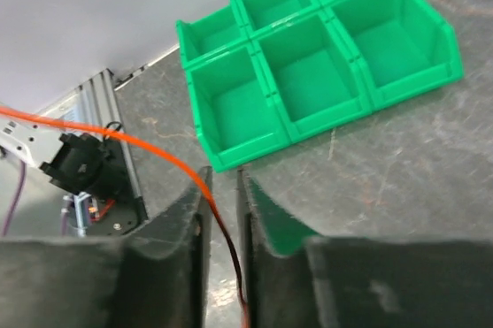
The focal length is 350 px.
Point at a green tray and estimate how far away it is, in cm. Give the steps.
Location: (339, 41)
Edges: (189, 92), (425, 0)
Size in the image = sqrt((425 - 189)^2 + (92 - 0)^2) = 253 px
Physical size: about 36.0 cm
Distance = focal length * physical size / size in the image = 350 * 36.0 / 253 = 49.8 cm
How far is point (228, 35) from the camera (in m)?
0.692
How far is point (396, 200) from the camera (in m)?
0.433
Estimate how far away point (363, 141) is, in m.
0.487
